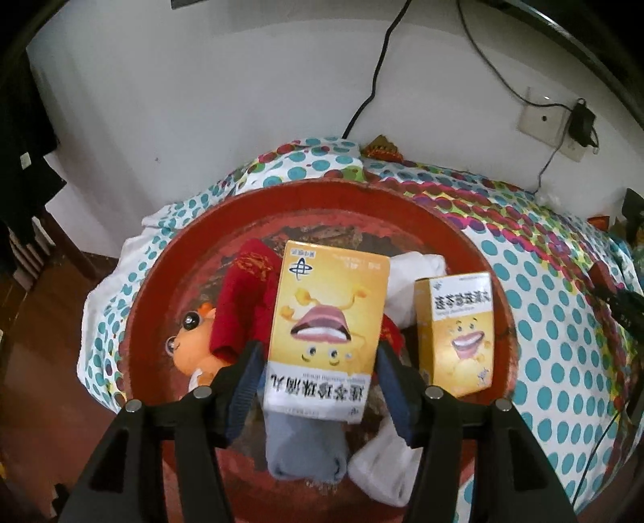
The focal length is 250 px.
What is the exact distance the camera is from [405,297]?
16.5 centimetres

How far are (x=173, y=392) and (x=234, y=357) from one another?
0.085 meters

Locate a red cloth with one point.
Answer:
(242, 306)

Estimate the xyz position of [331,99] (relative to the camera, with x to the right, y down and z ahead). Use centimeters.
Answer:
(2.2, -28.0, 31.5)

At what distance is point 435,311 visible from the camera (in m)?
0.134

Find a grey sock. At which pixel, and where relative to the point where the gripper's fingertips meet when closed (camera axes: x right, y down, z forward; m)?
(306, 451), offset (-0.006, 0.063, -0.016)

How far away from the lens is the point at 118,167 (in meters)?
0.483

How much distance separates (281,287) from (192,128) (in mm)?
474

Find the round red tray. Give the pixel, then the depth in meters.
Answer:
[169,258], 0.213 meters

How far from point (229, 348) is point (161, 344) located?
0.101 metres

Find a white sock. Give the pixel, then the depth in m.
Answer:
(382, 471), 0.103 m

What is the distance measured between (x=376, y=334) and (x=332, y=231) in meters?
0.177

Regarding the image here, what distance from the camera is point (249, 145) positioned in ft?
1.340

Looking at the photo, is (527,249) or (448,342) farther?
(527,249)

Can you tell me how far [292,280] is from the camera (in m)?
0.114

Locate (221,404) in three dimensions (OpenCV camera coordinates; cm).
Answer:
(-3.2, 4.2, 7.0)

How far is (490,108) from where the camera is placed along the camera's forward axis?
244 millimetres

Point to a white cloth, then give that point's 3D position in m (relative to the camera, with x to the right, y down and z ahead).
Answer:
(404, 285), at (0.061, 0.006, 0.167)

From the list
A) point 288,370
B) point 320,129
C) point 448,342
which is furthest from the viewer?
point 320,129

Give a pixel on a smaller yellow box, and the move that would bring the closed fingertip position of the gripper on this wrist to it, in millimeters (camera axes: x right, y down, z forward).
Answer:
(457, 334), offset (88, 1, 5)

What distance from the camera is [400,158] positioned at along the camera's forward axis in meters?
0.354

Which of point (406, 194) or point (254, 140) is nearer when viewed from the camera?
point (406, 194)

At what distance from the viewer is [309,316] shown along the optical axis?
0.361ft
